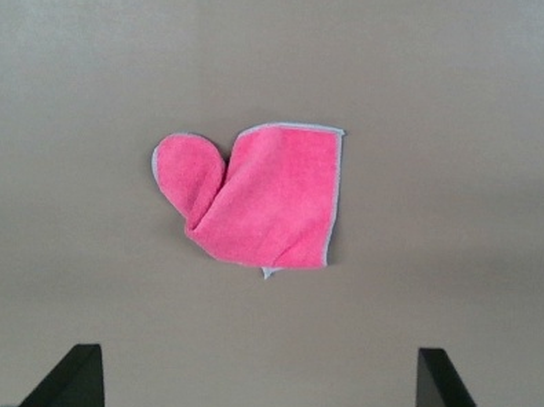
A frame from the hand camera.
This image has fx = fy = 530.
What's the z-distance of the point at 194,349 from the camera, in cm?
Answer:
Roughly 60.8 cm.
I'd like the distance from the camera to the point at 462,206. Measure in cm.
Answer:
Looks like 54.9 cm.
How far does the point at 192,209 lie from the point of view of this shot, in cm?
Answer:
It's about 54.7 cm away.
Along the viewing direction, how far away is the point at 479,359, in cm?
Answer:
It's 58.9 cm away.
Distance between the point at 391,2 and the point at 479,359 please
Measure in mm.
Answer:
Estimated: 396 mm.
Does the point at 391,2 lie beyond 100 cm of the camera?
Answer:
no
